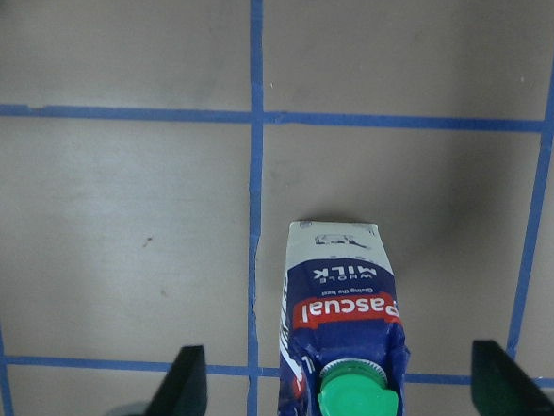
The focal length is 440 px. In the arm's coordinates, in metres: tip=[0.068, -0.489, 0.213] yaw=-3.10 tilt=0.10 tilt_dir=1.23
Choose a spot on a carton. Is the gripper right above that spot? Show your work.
Carton: pixel (341, 313)
Going straight down, the gripper lands at: (330, 264)
Offset right in the picture ~ 0.005 m
Offset up in the picture ~ -0.010 m
Picture right, in the arm's axes = (cos(yaw), sin(yaw)) = (cos(-3.10), sin(-3.10)) = (-0.999, -0.042)
Picture up, in the arm's axes = (-sin(yaw), cos(yaw)) = (0.042, -0.999)
Move = offset right * picture right + offset up * picture up = 0.005 * (-0.999, -0.042) + (-0.010) * (0.042, -0.999) = (-0.005, 0.010) m
Target = tip + move = (0.068, -0.489) + (-0.005, 0.010) = (0.063, -0.479) m
Length of the move = sqrt((-0.005)**2 + 0.010**2) = 0.011 m
Lined up (within 0.02 m)? 0.011 < 0.02, so yes
